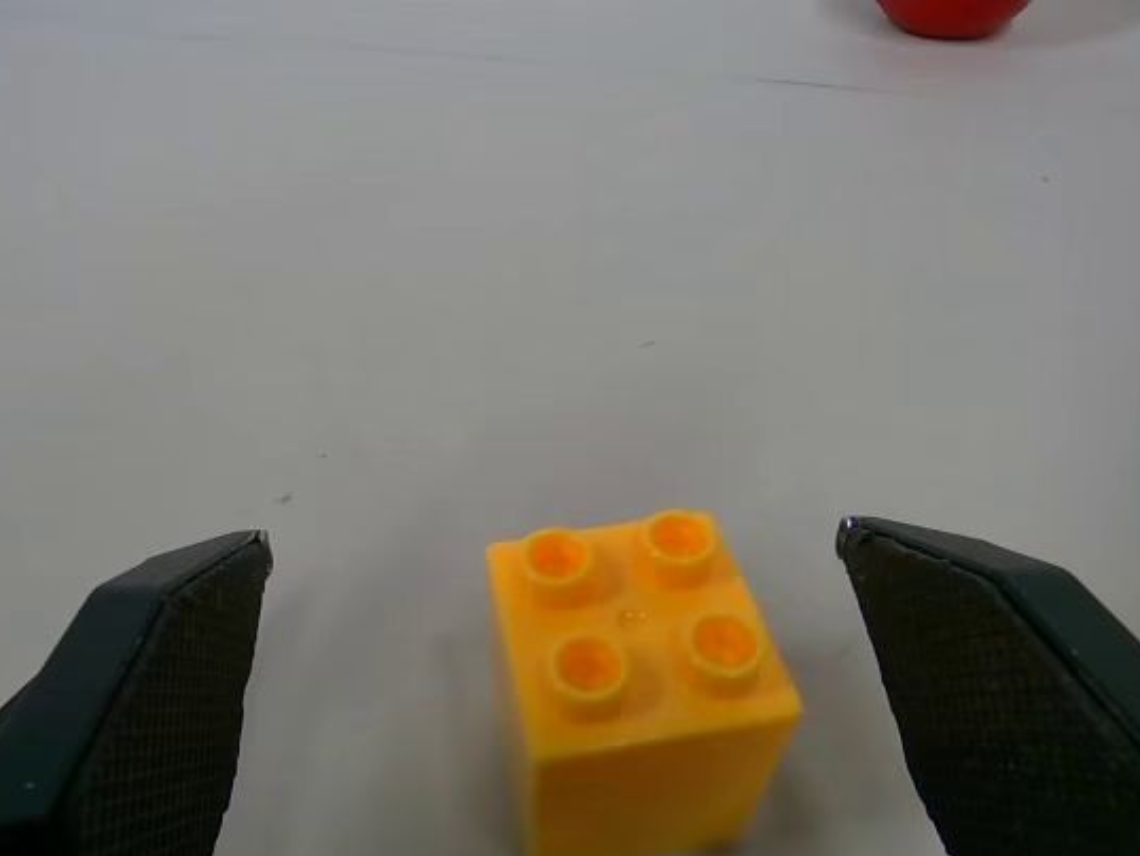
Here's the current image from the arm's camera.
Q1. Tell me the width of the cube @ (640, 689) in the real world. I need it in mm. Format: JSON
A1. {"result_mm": 32}

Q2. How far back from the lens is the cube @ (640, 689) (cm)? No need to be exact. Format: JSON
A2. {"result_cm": 9}

